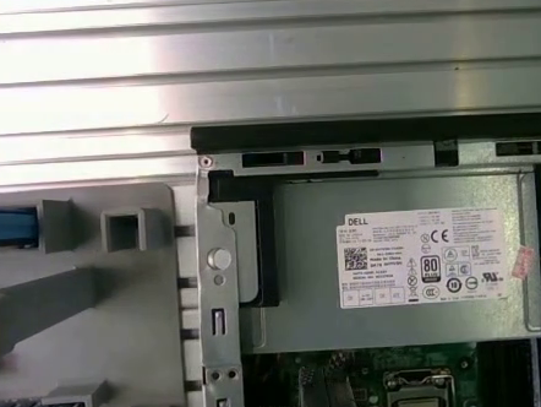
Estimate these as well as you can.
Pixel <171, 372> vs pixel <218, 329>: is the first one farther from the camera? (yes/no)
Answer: Yes
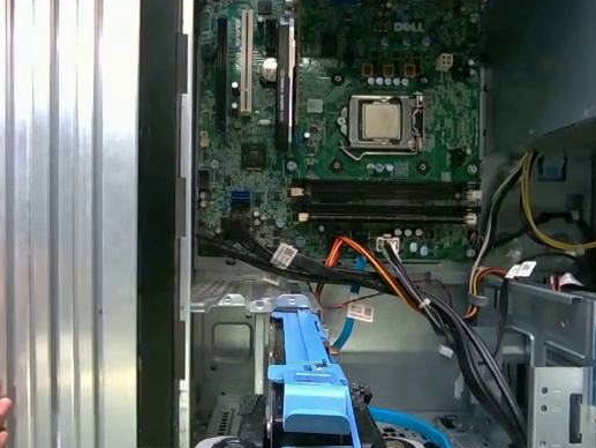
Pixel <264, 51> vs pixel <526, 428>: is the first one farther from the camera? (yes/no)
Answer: Yes
